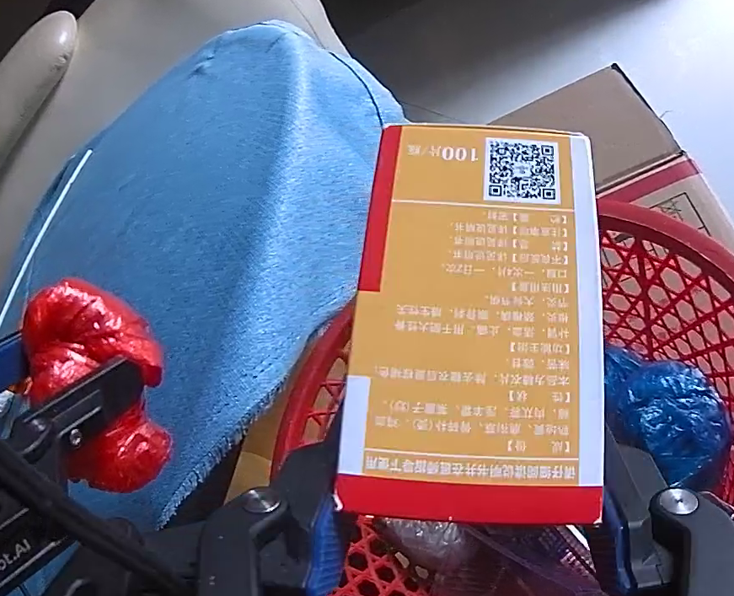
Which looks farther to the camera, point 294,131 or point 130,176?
point 130,176

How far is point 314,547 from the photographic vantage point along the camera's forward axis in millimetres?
77

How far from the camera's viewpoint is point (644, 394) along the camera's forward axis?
0.692ft

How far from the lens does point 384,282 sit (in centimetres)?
9.7

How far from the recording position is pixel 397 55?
1.57 m

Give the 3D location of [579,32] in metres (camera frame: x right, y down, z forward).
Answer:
(0.512, -0.670, 1.097)

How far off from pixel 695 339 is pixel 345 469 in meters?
0.20

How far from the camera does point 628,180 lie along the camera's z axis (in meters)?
0.35

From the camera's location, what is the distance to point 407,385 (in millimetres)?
90

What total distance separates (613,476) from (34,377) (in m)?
0.18

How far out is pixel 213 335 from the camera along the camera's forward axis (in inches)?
9.85

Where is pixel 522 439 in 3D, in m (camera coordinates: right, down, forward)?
(0.026, 0.024, 0.083)

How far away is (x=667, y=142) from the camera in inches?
13.56

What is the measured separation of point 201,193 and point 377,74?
1411 millimetres

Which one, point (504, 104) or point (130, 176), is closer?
point (130, 176)

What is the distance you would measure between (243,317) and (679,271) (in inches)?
7.77

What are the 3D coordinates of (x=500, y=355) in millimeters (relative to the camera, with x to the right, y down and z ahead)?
(23, 10, 89)

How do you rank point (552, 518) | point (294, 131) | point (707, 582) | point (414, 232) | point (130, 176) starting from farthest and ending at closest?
point (130, 176)
point (294, 131)
point (414, 232)
point (552, 518)
point (707, 582)

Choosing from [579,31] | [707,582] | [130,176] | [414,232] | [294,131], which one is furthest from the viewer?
[579,31]

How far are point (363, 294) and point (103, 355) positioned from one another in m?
0.12

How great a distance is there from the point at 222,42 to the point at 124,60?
0.34 meters

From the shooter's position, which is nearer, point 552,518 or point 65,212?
point 552,518

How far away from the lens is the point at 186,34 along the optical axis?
2.608 feet
